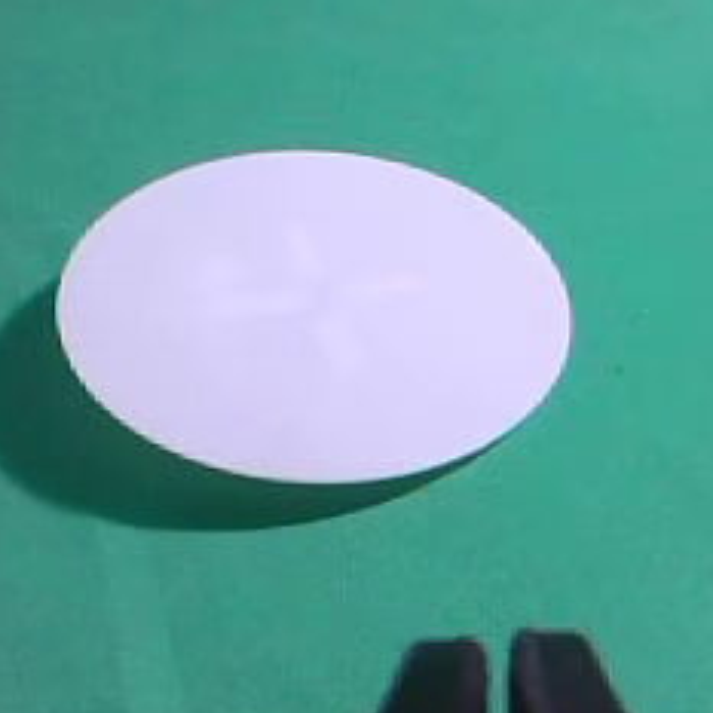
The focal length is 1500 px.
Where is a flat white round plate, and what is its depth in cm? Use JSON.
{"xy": [316, 316], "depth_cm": 34.2}
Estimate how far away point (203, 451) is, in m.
0.306
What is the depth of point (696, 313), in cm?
35.1
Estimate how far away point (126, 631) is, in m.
0.282
